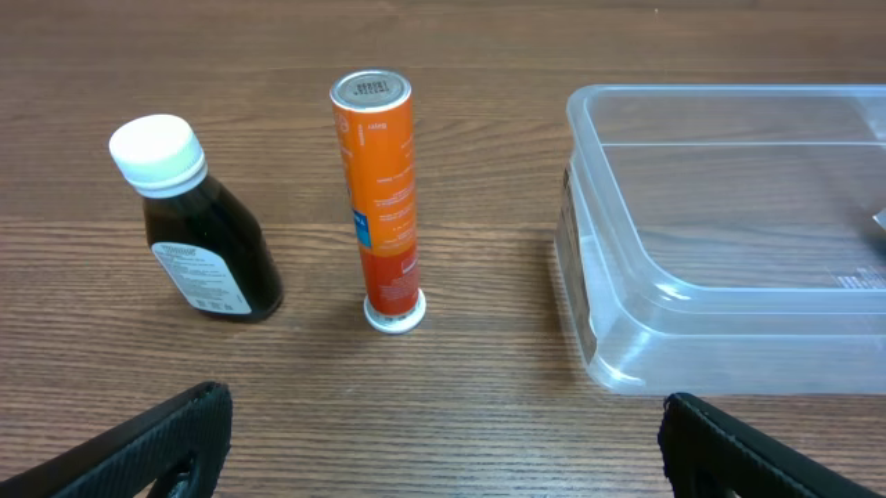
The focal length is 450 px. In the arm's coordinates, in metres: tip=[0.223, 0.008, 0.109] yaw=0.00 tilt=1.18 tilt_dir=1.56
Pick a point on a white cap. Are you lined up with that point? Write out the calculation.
White cap: pixel (155, 147)
Where the gripper would land, going straight down: below the image
Gap right in the image ≈ -0.109 m
Gap up in the image ≈ 0.103 m
Image right, in the arm's axes = (cos(yaw), sin(yaw)) = (cos(0.00), sin(0.00)) = (1.000, 0.000)
Image up, in the arm's axes = (-sin(yaw), cos(yaw)) = (0.000, 1.000)
Move = gap right · image right + gap up · image up = -0.109 · (1.000, 0.000) + 0.103 · (0.000, 1.000) = (-0.109, 0.103) m
New position = tip + move = (0.223, 0.008) + (-0.109, 0.103) = (0.114, 0.111) m
Distance to move = √((-0.109)² + 0.103²) = 0.150 m
Lined up (within 0.02 m)? 0.150 ≥ 0.02, so no
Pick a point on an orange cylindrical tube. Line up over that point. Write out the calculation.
Orange cylindrical tube: pixel (370, 94)
Where the gripper would land, going straight down: below the image
Gap right in the image ≈ -0.025 m
Gap up in the image ≈ 0.099 m
Image right, in the arm's axes = (cos(yaw), sin(yaw)) = (cos(0.00), sin(0.00)) = (1.000, 0.000)
Image up, in the arm's axes = (-sin(yaw), cos(yaw)) = (0.000, 1.000)
Move = gap right · image right + gap up · image up = -0.025 · (1.000, 0.000) + 0.099 · (0.000, 1.000) = (-0.025, 0.099) m
New position = tip + move = (0.223, 0.008) + (-0.025, 0.099) = (0.198, 0.107) m
Distance to move = √((-0.025)² + 0.099²) = 0.102 m
Lined up before moving (within 0.02 m)? 0.102 ≥ 0.02, so no
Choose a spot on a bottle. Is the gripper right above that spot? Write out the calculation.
Bottle: pixel (208, 246)
Where the gripper would land, going straight down: below the image
Gap right in the image ≈ -0.104 m
Gap up in the image ≈ 0.095 m
Image right, in the arm's axes = (cos(yaw), sin(yaw)) = (cos(0.00), sin(0.00)) = (1.000, 0.000)
Image up, in the arm's axes = (-sin(yaw), cos(yaw)) = (0.000, 1.000)
Move = gap right · image right + gap up · image up = -0.104 · (1.000, 0.000) + 0.095 · (0.000, 1.000) = (-0.104, 0.095) m
New position = tip + move = (0.223, 0.008) + (-0.104, 0.095) = (0.119, 0.103) m
Distance to move = √((-0.104)² + 0.095²) = 0.141 m
Lined up (within 0.02 m)? 0.141 ≥ 0.02, so no
